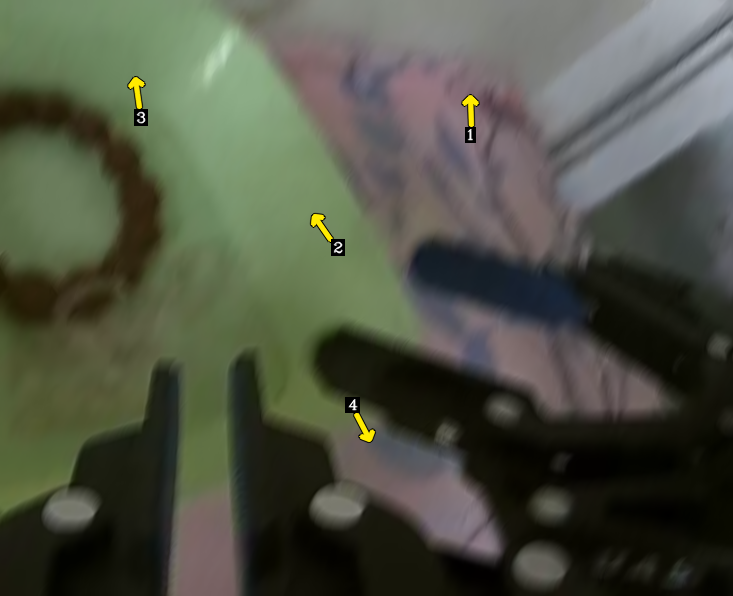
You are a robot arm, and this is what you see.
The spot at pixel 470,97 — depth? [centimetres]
about 46 cm
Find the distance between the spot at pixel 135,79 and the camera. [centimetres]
about 24 cm
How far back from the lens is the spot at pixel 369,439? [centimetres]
about 27 cm
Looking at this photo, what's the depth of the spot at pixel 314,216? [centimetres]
about 24 cm
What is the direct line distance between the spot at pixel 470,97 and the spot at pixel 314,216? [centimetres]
about 26 cm
